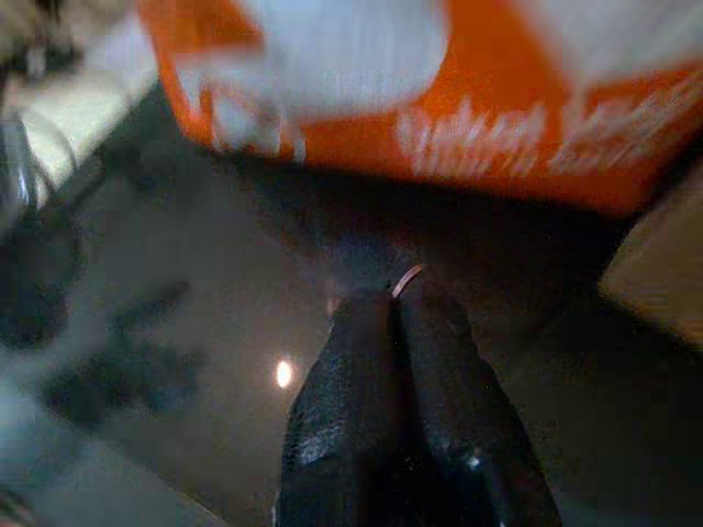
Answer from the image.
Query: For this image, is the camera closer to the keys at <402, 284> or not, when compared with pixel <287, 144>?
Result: yes
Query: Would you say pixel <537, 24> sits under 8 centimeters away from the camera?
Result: no
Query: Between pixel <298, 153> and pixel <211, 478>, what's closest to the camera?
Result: pixel <211, 478>
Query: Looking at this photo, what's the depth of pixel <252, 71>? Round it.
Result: 19 centimeters
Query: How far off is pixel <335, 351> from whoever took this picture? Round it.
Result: 7 centimeters
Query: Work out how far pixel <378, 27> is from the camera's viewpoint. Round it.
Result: 15 centimeters
